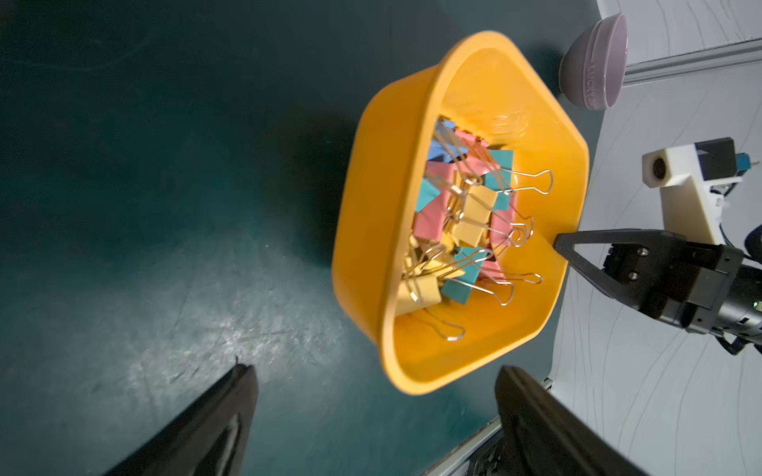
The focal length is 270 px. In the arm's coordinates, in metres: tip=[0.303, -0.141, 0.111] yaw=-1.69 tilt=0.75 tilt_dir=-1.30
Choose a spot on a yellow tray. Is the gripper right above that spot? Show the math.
Yellow tray: at (482, 88)
Going straight down, the gripper lands at: (275, 291)
Offset right in the picture: about 0.102 m
Offset up in the picture: about 0.113 m
Picture right, in the arm's axes = (cos(yaw), sin(yaw)) = (cos(-1.69), sin(-1.69)) = (-0.119, -0.993)
Picture up, in the arm's axes = (-sin(yaw), cos(yaw)) = (0.993, -0.119)
Move = offset right * picture right + offset up * picture up = 0.102 * (-0.119, -0.993) + 0.113 * (0.993, -0.119) = (0.100, -0.115) m
New position = tip + move = (0.303, -0.141) + (0.100, -0.115) = (0.403, -0.256) m
Distance to move = sqrt(0.100^2 + (-0.115)^2) = 0.152 m
Lined up (within 0.02 m)? 0.152 >= 0.02, so no
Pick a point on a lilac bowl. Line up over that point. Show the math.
Lilac bowl: at (591, 71)
Going straight down, the gripper lands at: (275, 291)
Offset right in the picture: about 0.405 m
Offset up in the picture: about 0.185 m
Picture right, in the arm's axes = (cos(yaw), sin(yaw)) = (cos(-1.69), sin(-1.69)) = (-0.119, -0.993)
Picture up, in the arm's axes = (-sin(yaw), cos(yaw)) = (0.993, -0.119)
Move = offset right * picture right + offset up * picture up = 0.405 * (-0.119, -0.993) + 0.185 * (0.993, -0.119) = (0.136, -0.424) m
New position = tip + move = (0.303, -0.141) + (0.136, -0.424) = (0.439, -0.565) m
Distance to move = sqrt(0.136^2 + (-0.424)^2) = 0.445 m
Already lined up (within 0.02 m)? 0.445 >= 0.02, so no
